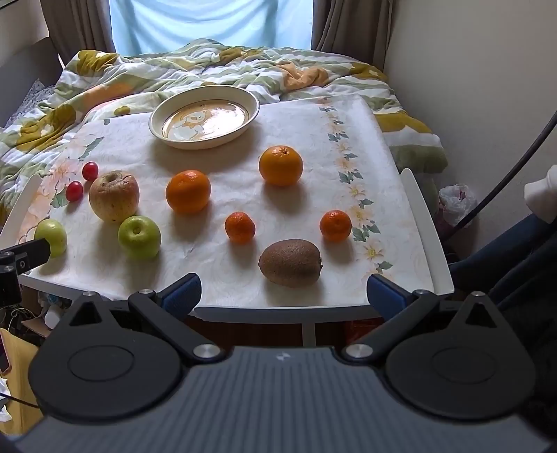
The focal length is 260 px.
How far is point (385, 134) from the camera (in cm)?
61.2
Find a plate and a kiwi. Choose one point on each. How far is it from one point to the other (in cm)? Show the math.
Plate: at (204, 117), depth ≈ 43.4 cm
Kiwi: at (291, 263), depth ≈ 24.0 cm
Difference in the image plane ≈ 26.7 cm
Depth difference = 43.4 - 24.0 = 19.4 cm
Distance = √(difference in the image plane² + depth difference²) = √(26.7² + 19.4²) = 33.0 cm
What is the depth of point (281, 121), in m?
0.441
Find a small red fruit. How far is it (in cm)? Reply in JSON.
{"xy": [89, 172], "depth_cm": 32.9}
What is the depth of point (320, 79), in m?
0.921
